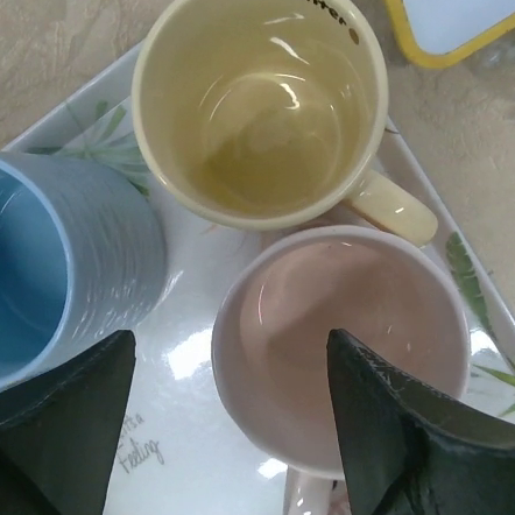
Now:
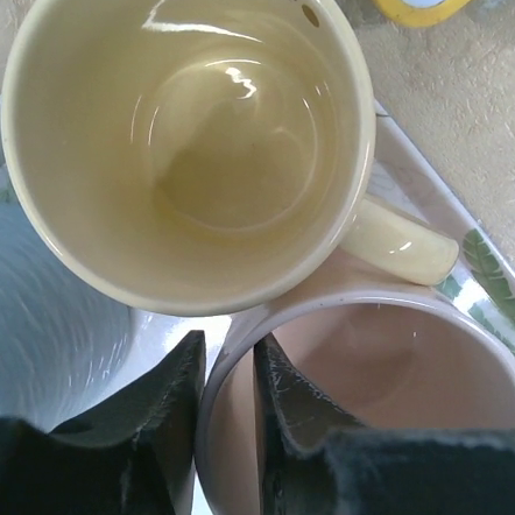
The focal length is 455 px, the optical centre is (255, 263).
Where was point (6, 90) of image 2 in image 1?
[143, 53]
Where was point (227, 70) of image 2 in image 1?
[280, 83]
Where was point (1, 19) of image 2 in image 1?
[107, 19]
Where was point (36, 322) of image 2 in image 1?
[106, 240]
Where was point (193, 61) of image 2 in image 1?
[258, 70]
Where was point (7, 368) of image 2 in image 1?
[85, 263]
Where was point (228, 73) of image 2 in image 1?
[281, 86]
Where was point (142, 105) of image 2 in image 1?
[214, 93]
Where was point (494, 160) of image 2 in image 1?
[478, 184]
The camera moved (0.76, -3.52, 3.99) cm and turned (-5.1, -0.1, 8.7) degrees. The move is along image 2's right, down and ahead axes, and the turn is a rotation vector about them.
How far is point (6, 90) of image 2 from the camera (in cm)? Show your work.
Same point in image 1: (143, 53)
Lens distortion: small
With the camera's turn undone = (143, 53) rotated by (5.1, 0.1, -8.7) degrees = (104, 23)
Parallax in x = 104 - 6 = 98 px
Pixels from centre = 104 - 255 = -151 px
Depth = (focal length · move right - pixels from centre · move ahead) / parallax = (455 · 0.76 - (-151) · 3.99) / 98 = (345.8 - (-602.49)) / 98 = 948.29 / 98 = 9.7 cm
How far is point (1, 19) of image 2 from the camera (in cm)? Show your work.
Same point in image 1: (107, 19)
Lens distortion: small
With the camera's turn undone = (107, 19) rotated by (5.1, 0.1, -8.7) degrees = (60, -8)
Parallax in x = 60 - 1 = 59 px
Pixels from centre = 60 - 255 = -195 px
Depth = (focal length · move right - pixels from centre · move ahead) / parallax = (455 · 0.76 - (-195) · 3.99) / 59 = (345.8 - (-778.05)) / 59 = 1123.85 / 59 = 19.0 cm
